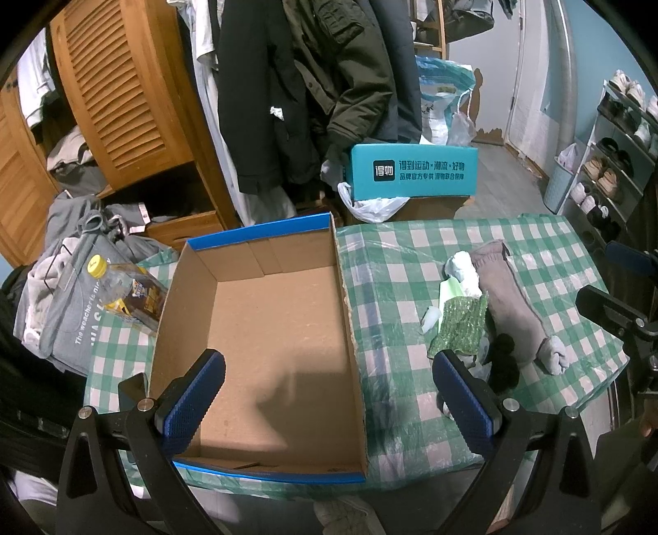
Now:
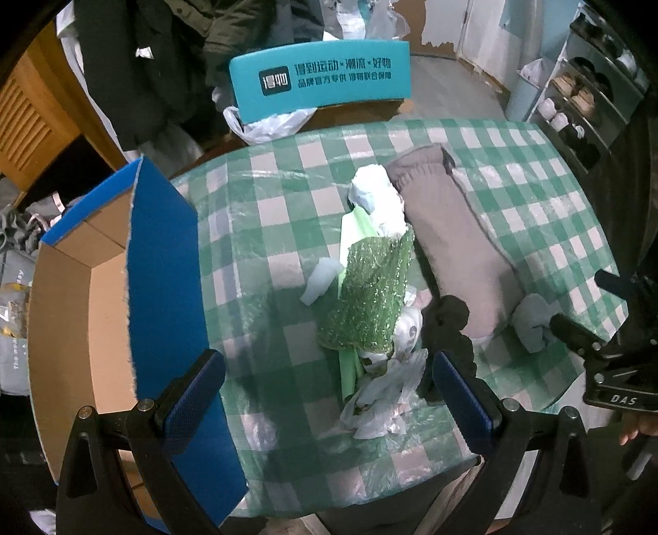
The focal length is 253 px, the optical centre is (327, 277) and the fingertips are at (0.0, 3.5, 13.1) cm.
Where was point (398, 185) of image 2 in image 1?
[475, 266]
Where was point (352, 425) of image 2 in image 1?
[447, 410]
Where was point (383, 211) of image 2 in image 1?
[467, 281]
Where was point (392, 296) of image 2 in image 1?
[477, 327]
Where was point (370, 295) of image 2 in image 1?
[464, 326]
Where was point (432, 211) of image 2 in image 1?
[495, 283]
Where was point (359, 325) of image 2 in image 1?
[459, 341]
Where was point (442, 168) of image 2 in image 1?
[501, 256]
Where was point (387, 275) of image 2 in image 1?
[474, 316]
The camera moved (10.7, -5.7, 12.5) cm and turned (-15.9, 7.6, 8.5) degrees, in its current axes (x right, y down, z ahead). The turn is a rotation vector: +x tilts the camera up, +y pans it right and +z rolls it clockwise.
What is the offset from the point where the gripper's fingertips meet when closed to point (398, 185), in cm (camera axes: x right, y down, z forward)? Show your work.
Match in image 1: (475, 266)
Lens distortion: too large to triangulate
Estimated depth ≈ 23.7 cm
Right of the camera ≈ 7.2 cm
Down from the camera ≈ -9.3 cm
From the fingertips = (right, down, depth) − fingertips = (7.2, -9.3, 23.7) − (0.0, 3.5, 13.1) = (7.2, -12.8, 10.6) cm
Between the fingers? no
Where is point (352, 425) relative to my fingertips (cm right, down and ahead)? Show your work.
Match in image 1: (447, 410)
Lens distortion: large, but it mostly cancels out here
Without the rotation = (447, 410) rotated by (15.9, -7.6, -8.5) degrees = (411, 312)
Shift in y = 312 − 425 = -113 px
Pixels from centre = 312 − 277 = 35 px
Depth = (focal length × move down − pixels from centre × move ahead) ÷ shift = (253 × (-5.7) − 35 × 12.5) ÷ (-113) = (-1442.1 − 437.5) ÷ (-113) = -1879.6 ÷ (-113) = 16.6 cm
Right of the camera ≈ 1.9 cm
Down from the camera ≈ 11.2 cm
From the fingertips = (right, down, depth) − fingertips = (1.9, 11.2, 16.6) − (0.0, 3.5, 13.1) = (1.9, 7.7, 3.5) cm
Between the fingers? no
